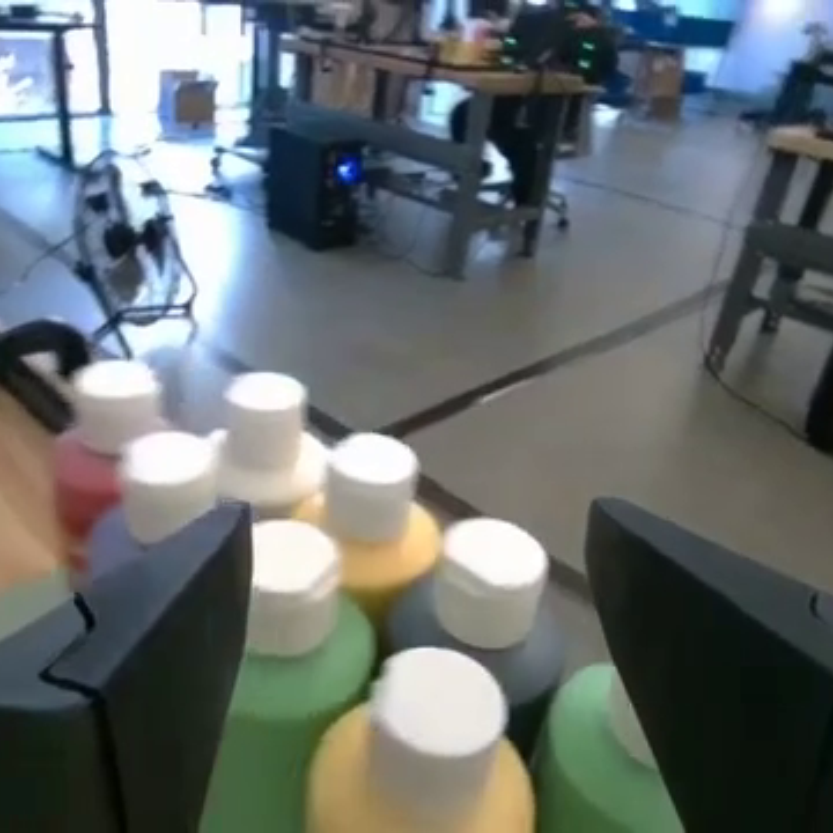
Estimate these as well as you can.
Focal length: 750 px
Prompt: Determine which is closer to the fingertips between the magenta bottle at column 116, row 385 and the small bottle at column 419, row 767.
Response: small bottle

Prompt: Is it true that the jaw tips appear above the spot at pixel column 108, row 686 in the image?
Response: yes

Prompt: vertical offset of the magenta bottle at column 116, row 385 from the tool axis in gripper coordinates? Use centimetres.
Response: down 2.3

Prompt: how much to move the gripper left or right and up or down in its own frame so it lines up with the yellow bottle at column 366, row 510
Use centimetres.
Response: left 1.0; down 4.5

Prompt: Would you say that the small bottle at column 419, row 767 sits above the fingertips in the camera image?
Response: no

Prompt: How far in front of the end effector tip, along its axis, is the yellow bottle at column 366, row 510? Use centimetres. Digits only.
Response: 9.3

